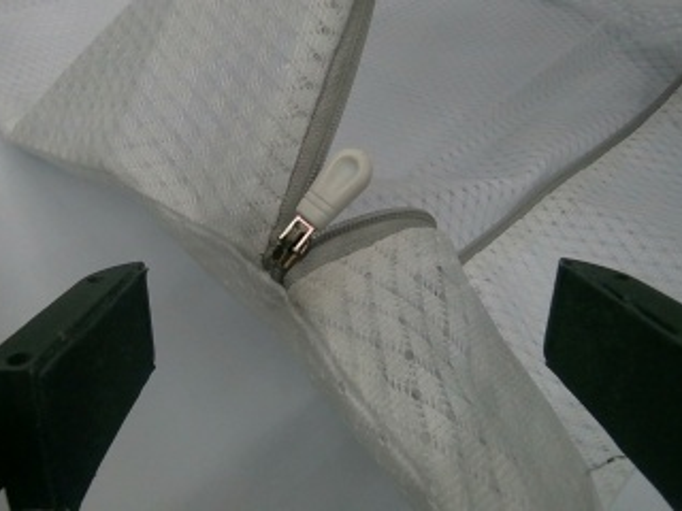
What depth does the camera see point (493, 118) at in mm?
It's roughly 255 mm from the lens.
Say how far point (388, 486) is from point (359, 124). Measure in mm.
Best guess: 178 mm.
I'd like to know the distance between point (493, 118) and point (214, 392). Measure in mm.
Best guess: 200 mm.
